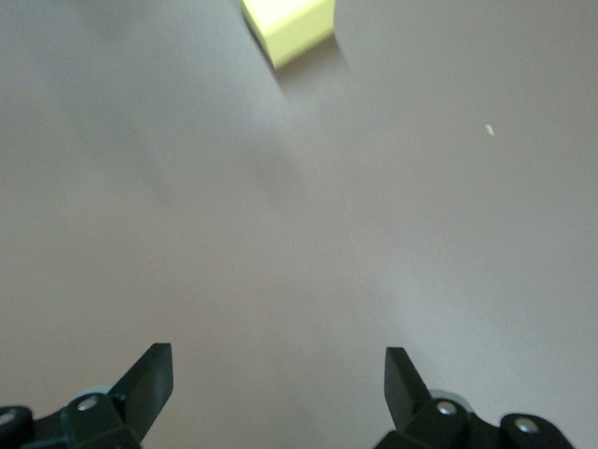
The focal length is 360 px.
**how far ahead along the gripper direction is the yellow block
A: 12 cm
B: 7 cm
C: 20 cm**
A: 12 cm

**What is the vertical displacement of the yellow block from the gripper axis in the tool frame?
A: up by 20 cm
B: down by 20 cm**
A: up by 20 cm

